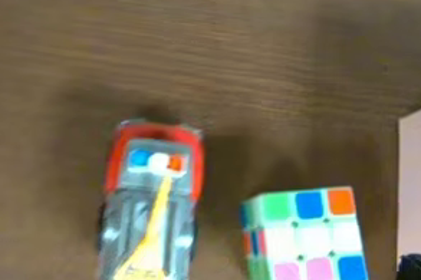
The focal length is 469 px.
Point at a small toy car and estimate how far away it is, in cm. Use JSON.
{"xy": [151, 207], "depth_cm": 25.1}
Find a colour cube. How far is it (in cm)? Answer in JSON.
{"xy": [303, 239], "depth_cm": 26.6}
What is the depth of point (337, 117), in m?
0.347
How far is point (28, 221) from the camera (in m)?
0.314
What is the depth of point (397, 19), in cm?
37.1
